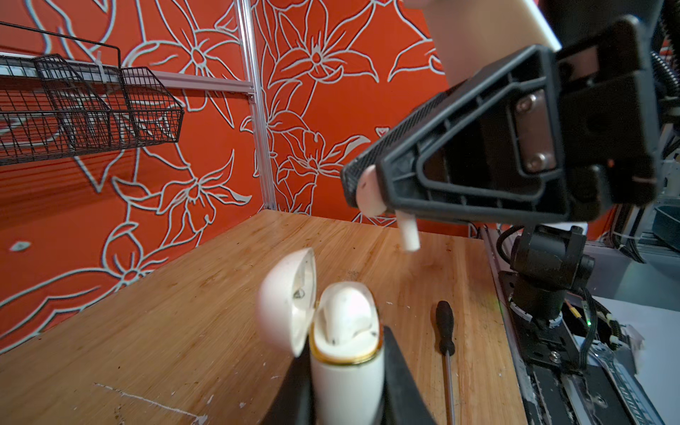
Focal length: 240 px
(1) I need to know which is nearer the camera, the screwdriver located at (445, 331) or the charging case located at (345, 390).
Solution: charging case
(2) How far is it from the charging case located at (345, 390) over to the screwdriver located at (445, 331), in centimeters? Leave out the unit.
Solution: 34.9
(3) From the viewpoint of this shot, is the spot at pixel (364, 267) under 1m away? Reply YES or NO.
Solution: YES
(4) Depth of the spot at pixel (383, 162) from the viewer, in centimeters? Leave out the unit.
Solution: 7.3
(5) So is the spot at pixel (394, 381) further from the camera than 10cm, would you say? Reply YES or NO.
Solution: NO
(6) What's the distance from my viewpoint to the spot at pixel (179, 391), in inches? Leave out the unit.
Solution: 12.0
